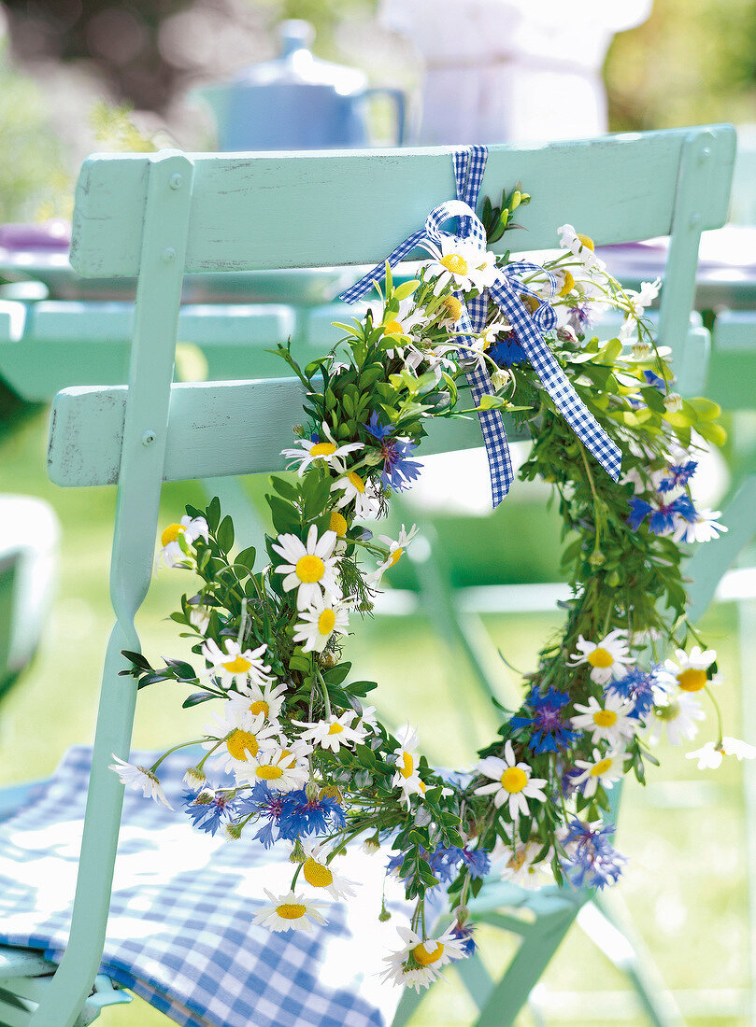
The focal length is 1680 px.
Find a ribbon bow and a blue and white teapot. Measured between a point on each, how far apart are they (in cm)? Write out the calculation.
Ribbon bow: pixel (515, 316), depth ≈ 104.2 cm
Blue and white teapot: pixel (297, 101), depth ≈ 159.8 cm
Gap in the image plane ≈ 31.4 cm
Depth gap = 159.8 - 104.2 = 55.6 cm
Distance = √(gap in the image plane² + depth gap²) = √(31.4² + 55.6²) = 63.9 cm
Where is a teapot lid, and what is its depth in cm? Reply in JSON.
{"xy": [302, 64], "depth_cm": 163.3}
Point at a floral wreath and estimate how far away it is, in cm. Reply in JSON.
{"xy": [323, 581], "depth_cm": 96.7}
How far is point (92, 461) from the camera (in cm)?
96.8
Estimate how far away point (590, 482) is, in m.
1.11
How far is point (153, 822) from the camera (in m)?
1.34
